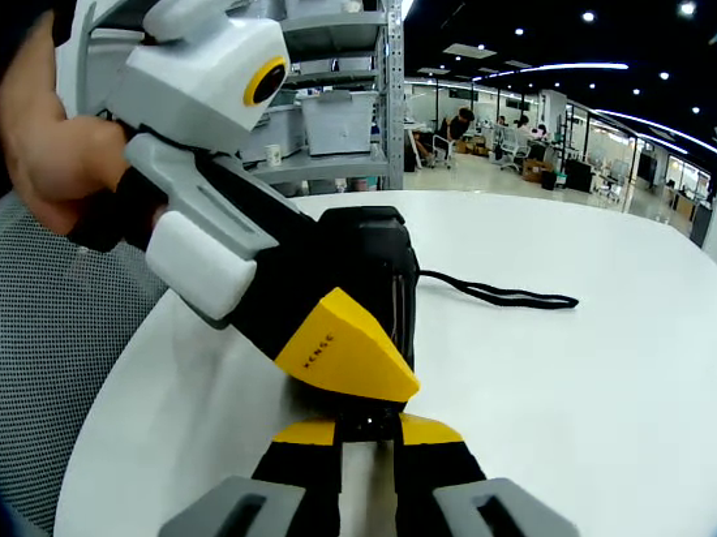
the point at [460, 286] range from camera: 19.9 centimetres
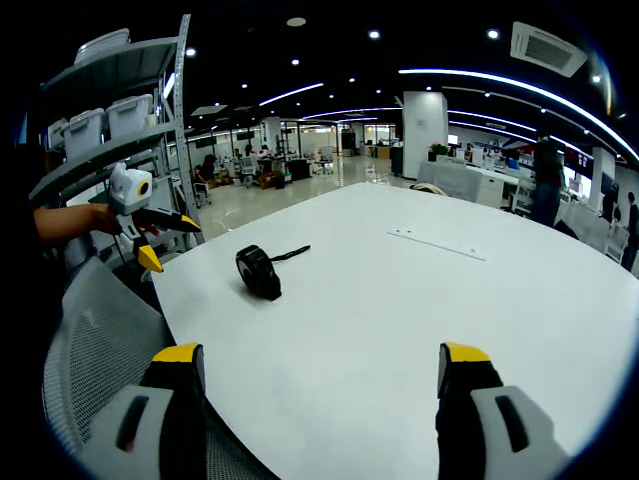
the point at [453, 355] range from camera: 8.5 centimetres
